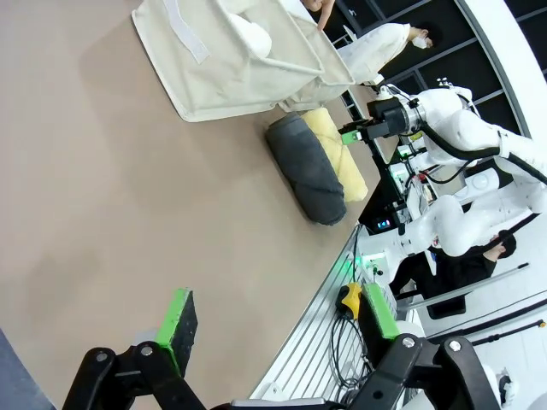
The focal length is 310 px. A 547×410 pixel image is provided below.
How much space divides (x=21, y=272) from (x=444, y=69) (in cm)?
434.7

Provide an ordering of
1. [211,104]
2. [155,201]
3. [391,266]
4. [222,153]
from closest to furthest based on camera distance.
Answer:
[155,201], [211,104], [222,153], [391,266]

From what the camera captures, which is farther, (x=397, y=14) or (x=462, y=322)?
(x=397, y=14)

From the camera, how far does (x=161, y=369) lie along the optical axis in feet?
0.287

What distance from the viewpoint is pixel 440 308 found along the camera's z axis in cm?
233.1

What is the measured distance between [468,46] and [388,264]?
3.601m

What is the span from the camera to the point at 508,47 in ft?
8.233

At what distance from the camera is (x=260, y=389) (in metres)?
0.487

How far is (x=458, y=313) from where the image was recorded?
2244mm

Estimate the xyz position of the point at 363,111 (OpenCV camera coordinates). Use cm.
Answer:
(65.2, -70.7, 208.8)

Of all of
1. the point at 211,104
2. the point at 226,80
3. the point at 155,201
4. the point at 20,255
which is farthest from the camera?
the point at 211,104

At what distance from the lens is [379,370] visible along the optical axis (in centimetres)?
8.3

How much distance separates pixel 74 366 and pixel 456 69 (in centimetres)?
436.9

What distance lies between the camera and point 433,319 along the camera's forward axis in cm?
245.8

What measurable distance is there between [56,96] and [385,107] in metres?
0.619

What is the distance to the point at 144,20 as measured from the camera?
0.364 m

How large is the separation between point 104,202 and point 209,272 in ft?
0.458

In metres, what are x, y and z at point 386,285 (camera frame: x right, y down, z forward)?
(0.421, 0.280, 1.072)

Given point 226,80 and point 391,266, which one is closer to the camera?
point 226,80

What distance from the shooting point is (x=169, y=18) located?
0.345m

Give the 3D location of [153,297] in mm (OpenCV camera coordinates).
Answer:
(-114, 84, 273)

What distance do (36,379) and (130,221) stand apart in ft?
0.573

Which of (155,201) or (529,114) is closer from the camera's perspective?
(155,201)
